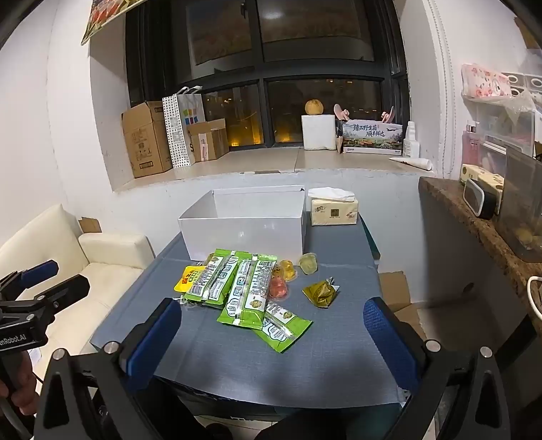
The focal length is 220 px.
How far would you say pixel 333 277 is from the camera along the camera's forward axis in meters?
0.44

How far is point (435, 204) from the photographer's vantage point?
0.69m

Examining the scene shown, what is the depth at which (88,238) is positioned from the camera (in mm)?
1020

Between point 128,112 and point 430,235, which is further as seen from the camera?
point 128,112

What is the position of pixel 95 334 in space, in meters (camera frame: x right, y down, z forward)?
(-0.386, 0.239, 0.313)

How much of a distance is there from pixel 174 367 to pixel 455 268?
1197 mm

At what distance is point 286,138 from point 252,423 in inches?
55.21

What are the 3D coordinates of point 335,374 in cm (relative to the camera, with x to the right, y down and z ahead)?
(9.5, 22.0, 25.0)

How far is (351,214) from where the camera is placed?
0.60m

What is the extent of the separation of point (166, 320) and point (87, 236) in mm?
1479

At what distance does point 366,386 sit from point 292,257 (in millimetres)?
309

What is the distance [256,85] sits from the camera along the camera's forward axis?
43.75 inches

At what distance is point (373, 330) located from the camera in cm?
9.0

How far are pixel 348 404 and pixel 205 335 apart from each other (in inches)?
10.27

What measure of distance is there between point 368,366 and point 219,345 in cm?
24.2

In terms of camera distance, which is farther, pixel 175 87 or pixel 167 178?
pixel 175 87

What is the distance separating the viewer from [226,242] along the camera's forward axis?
0.49 meters

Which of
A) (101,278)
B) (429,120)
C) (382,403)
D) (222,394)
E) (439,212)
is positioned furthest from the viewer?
(101,278)

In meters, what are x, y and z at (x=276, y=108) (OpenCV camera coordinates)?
(0.032, -0.654, 1.164)

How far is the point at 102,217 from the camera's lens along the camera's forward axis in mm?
1009

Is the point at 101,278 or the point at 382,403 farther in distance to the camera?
the point at 101,278

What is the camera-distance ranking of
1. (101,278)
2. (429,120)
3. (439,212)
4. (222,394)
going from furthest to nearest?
(101,278) > (439,212) > (429,120) > (222,394)

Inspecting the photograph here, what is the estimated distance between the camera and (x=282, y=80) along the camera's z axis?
1.08 metres
